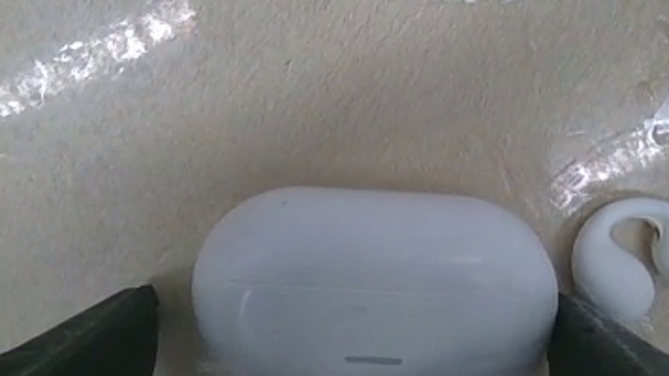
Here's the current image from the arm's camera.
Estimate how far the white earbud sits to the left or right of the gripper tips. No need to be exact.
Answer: 2 inches to the right
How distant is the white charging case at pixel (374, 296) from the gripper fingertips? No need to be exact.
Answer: 1 inch
